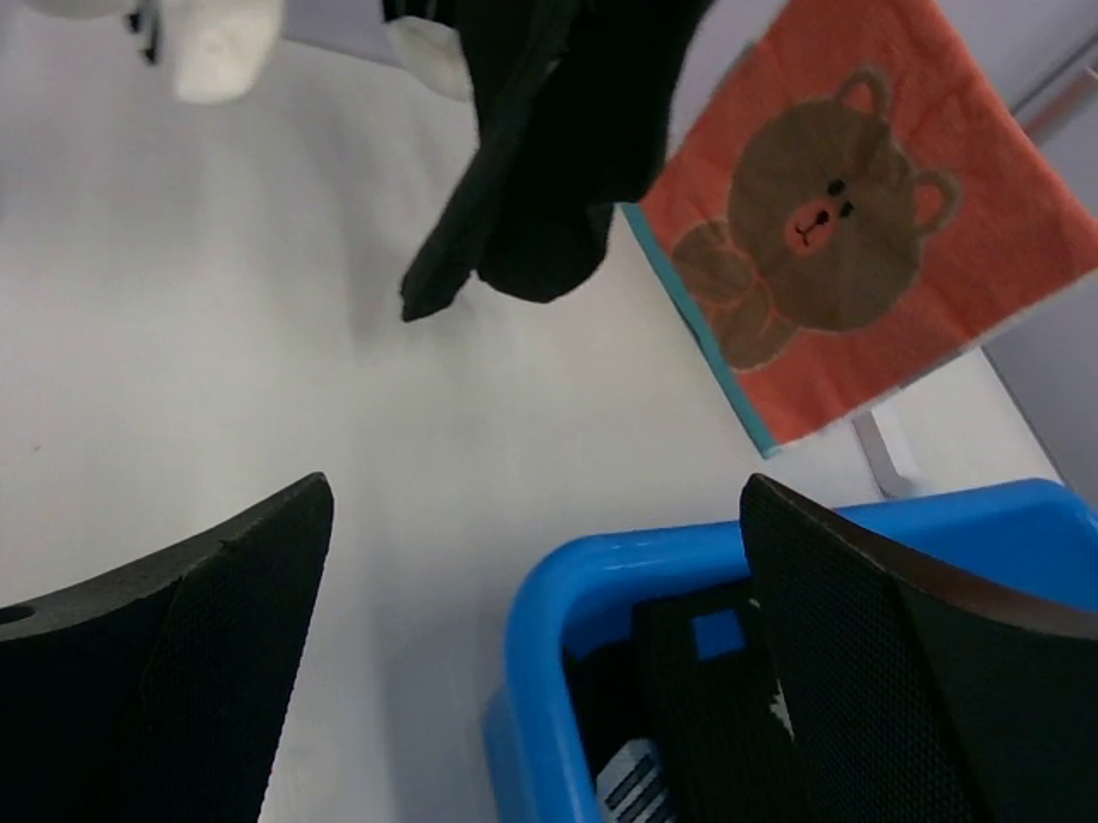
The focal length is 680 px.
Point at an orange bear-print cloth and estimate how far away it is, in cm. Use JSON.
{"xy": [855, 213], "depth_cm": 43.0}
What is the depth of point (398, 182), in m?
0.468
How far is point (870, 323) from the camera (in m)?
0.445
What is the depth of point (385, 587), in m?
0.320
